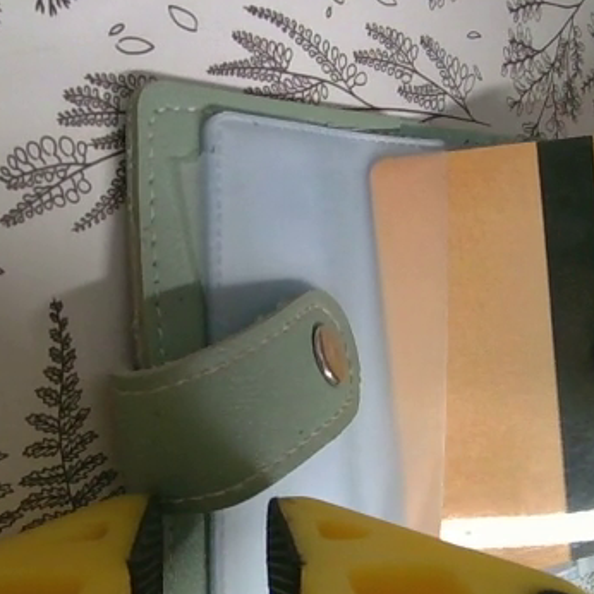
(1) With the holder seen at [163, 212] as the reference, is the card seen at [476, 351] to its left or right in the image?
Solution: Right
(2) what vertical direction in the picture gets the gripper away from the holder seen at [163, 212], down or up?
Solution: Down
(3) Does the gripper overshoot the card seen at [476, 351] with its fingertips when it advances 0.016m in its pointing direction? True or false?
Solution: False
(4) Toward the holder seen at [163, 212] in the image: is the card seen at [476, 351] moved up or down?
Solution: Up
